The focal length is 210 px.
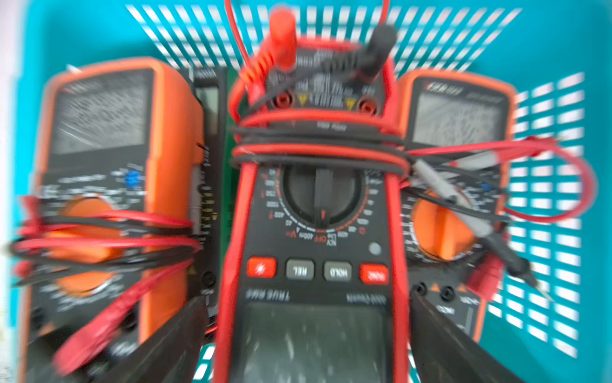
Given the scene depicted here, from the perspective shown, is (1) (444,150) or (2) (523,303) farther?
(2) (523,303)

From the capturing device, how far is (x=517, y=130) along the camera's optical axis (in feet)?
0.524

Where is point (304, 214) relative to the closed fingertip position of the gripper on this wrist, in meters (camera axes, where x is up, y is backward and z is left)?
(0.040, 0.000, 0.000)

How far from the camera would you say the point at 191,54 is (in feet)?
0.553

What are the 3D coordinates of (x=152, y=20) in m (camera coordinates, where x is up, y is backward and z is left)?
(0.105, -0.144, 0.101)

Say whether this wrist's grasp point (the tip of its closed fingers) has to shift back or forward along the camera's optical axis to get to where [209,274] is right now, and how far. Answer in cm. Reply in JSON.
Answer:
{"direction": "forward", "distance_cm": 5.1}

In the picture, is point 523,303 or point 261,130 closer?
point 261,130

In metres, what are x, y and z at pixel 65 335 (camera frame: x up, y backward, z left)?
(-0.063, -0.098, 0.109)

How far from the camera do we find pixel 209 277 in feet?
0.479

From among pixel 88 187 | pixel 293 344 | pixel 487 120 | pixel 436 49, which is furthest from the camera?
pixel 436 49

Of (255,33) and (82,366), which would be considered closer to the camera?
(82,366)

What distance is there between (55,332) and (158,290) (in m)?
0.047

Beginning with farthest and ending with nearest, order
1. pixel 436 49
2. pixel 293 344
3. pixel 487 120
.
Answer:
pixel 436 49 > pixel 487 120 > pixel 293 344

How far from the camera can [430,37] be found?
0.512 feet

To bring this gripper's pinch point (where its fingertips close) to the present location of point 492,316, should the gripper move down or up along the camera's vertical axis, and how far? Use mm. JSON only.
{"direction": "down", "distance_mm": 46}

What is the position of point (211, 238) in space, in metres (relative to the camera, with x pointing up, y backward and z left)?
(-0.032, -0.146, 0.062)

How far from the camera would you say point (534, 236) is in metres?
0.149

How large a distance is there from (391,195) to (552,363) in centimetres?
16.1

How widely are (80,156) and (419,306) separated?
17.8 centimetres

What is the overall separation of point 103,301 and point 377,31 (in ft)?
0.543

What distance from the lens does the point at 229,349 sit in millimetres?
86

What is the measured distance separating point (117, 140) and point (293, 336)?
4.94 inches

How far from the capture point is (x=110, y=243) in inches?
3.73

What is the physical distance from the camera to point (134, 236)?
10.0 centimetres

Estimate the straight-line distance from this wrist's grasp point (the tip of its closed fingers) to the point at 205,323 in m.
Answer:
0.046

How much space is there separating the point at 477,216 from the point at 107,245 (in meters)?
0.183

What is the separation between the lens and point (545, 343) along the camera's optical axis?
141mm
